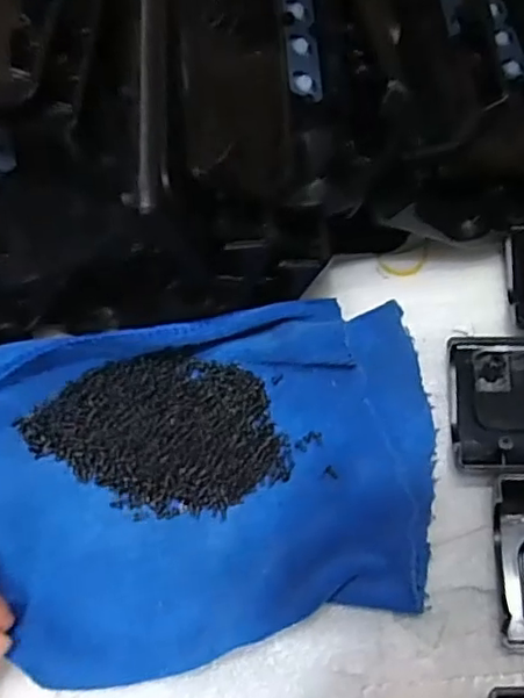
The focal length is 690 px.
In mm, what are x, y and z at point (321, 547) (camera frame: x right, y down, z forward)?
(25, 82, 280)

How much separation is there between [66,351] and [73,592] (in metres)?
0.104

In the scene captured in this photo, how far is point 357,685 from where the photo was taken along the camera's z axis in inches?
10.31

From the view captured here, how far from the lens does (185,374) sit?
332mm

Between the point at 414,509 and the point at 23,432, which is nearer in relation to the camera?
the point at 414,509

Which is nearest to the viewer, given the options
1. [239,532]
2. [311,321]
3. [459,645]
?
[459,645]

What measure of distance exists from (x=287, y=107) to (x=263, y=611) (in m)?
0.214

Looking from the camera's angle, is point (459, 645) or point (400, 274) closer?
point (459, 645)

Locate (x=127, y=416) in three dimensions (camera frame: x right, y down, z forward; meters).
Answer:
(-0.058, 0.031, 0.322)

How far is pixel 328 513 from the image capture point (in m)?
0.286

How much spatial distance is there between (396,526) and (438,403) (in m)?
0.065

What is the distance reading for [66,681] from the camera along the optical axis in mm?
279

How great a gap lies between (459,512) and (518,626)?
51mm

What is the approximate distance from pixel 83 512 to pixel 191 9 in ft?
0.719

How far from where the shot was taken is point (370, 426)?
11.91 inches

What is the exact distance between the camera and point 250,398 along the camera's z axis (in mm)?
321

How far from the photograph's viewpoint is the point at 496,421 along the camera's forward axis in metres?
0.301

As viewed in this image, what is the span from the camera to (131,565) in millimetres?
297

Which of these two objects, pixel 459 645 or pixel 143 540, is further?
pixel 143 540

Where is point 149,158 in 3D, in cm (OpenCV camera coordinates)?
(-3.9, -6.8, 26.0)

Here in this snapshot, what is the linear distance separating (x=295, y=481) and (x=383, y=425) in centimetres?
4.6

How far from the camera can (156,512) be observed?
1.007ft

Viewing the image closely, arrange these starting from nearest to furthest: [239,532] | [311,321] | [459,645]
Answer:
[459,645]
[239,532]
[311,321]
